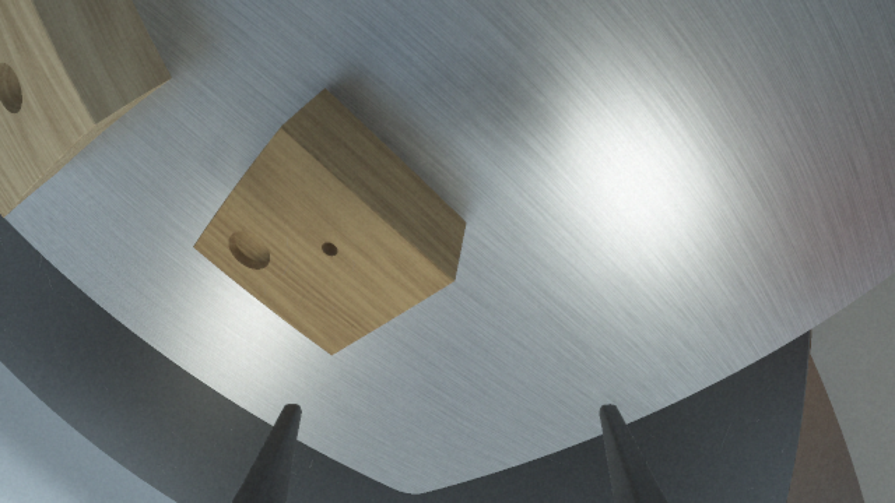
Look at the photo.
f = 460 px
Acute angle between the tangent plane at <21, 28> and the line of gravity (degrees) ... 90 degrees
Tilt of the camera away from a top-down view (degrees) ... 39 degrees
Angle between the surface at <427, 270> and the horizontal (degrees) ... 1 degree
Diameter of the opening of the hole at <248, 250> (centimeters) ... 2 centimeters
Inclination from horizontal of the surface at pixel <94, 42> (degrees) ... 90 degrees
